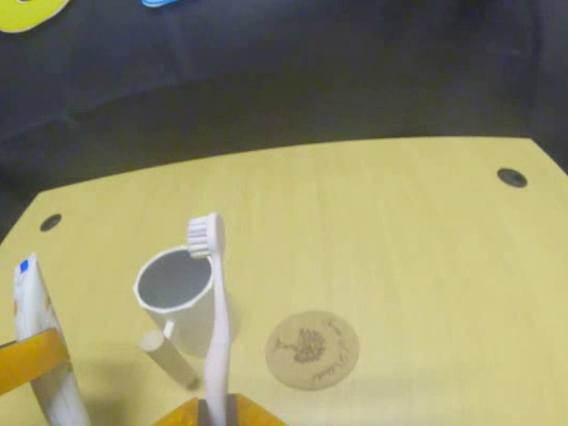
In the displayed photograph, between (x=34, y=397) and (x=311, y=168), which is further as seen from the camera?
(x=311, y=168)

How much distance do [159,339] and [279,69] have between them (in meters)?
0.51

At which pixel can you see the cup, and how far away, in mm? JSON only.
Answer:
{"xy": [175, 294], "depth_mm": 333}

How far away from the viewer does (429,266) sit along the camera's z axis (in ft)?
1.26

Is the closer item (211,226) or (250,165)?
(211,226)

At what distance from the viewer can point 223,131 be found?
2.089ft

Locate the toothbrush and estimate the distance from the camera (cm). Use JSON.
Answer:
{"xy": [218, 351], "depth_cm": 14.2}

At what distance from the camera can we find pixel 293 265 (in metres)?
0.42

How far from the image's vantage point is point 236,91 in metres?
0.58

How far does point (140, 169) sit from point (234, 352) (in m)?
0.55

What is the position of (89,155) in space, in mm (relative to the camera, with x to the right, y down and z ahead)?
(-434, -166, 682)

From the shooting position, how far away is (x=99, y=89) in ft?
1.88

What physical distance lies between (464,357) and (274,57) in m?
0.55

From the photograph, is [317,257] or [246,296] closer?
[246,296]

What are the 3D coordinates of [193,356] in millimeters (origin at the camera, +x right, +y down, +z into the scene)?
(-92, 171, 320)

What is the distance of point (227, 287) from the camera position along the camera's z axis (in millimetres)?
406

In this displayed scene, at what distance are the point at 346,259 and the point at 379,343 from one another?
5.21 inches

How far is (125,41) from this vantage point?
50.9cm

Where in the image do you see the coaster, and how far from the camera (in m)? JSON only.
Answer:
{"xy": [312, 350], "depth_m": 0.316}

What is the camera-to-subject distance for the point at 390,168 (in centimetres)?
56.9
